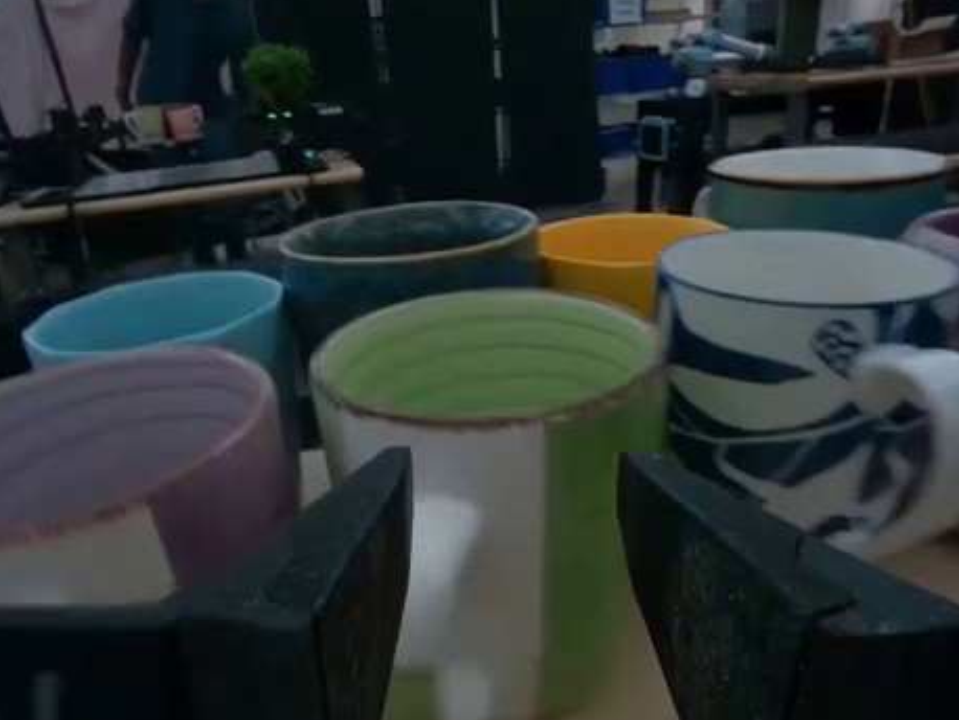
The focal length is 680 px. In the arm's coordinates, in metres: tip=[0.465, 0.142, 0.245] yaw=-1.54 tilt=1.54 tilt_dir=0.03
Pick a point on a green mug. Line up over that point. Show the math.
Green mug: at (493, 486)
Going straight down, the gripper lands at: (526, 506)
Offset right in the image: about -0.005 m
Offset up in the image: about 0.028 m
Image right, in the arm's axes = (cos(yaw), sin(yaw)) = (cos(-1.54), sin(-1.54)) = (0.031, -1.000)
Image up, in the arm's axes = (-sin(yaw), cos(yaw)) = (1.000, 0.031)
Move = offset right * image right + offset up * image up = -0.005 * (0.031, -1.000) + 0.028 * (1.000, 0.031) = (0.028, 0.006) m
Goal = tip + move = (0.465, 0.142) + (0.028, 0.006) = (0.493, 0.148) m
Length of the move = sqrt(0.028^2 + 0.006^2) = 0.029 m
Already lined up (within 0.02 m)? 0.029 >= 0.02, so no
